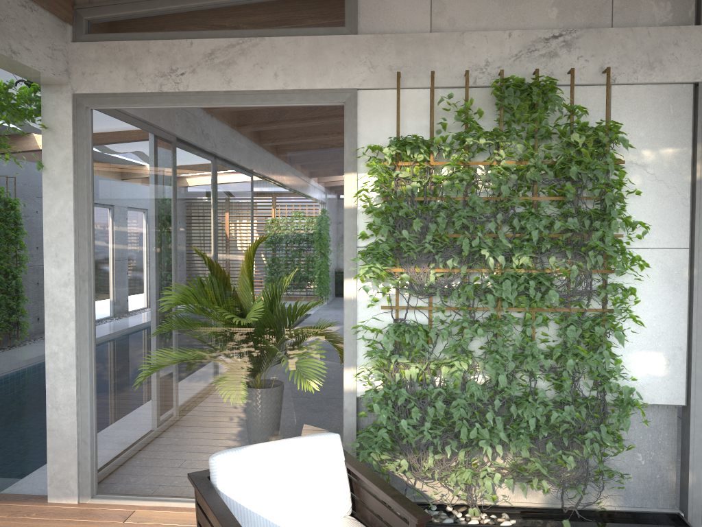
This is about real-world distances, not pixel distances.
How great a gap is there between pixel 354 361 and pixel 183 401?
1151 millimetres

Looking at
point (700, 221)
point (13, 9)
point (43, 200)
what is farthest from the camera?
point (43, 200)

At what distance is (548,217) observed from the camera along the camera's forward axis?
3.51 m

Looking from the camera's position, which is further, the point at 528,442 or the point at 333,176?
the point at 333,176

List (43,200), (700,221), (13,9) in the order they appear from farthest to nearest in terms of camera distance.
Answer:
(43,200) → (700,221) → (13,9)

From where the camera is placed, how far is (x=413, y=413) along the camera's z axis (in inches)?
137

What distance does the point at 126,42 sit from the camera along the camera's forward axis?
12.5 ft

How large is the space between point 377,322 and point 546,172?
1335mm

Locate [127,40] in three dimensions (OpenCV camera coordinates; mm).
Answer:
(-1415, -1411, 3844)

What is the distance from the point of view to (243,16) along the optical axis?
12.5 feet

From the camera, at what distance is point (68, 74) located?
3.87 meters

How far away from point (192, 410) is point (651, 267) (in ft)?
9.66

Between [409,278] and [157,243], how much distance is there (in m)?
1.65

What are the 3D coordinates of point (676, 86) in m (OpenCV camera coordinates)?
(1.92, -1.04, 3.57)

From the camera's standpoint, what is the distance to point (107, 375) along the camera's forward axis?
3979 mm

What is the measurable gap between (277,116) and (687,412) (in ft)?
10.1

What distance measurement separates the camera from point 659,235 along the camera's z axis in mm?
3616

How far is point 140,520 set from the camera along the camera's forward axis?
374cm

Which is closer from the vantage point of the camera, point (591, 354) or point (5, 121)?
point (591, 354)

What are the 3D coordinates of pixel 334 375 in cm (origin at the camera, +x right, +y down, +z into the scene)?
(-11, 70, 384)

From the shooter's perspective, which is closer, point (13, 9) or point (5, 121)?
point (13, 9)

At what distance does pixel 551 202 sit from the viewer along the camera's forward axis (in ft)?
11.6

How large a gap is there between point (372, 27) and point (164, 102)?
4.54 feet
